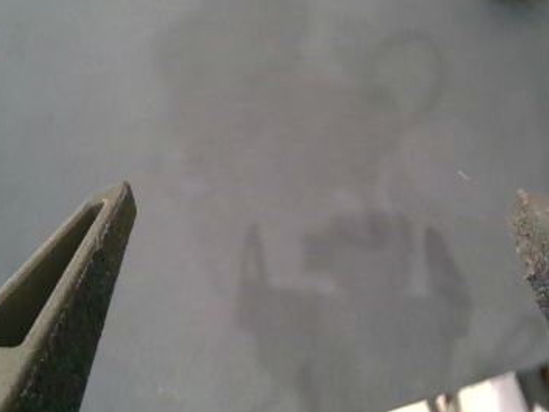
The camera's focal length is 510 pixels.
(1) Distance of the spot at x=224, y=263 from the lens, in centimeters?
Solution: About 30.5 centimeters.
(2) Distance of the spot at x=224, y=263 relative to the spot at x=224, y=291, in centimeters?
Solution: About 1.7 centimeters.
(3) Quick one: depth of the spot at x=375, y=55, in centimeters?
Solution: About 28.8 centimeters.
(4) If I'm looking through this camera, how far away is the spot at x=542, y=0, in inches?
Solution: About 10.8 inches.
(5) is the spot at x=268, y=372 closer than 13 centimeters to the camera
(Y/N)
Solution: N.
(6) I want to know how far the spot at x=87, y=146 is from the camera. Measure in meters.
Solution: About 0.315 meters.
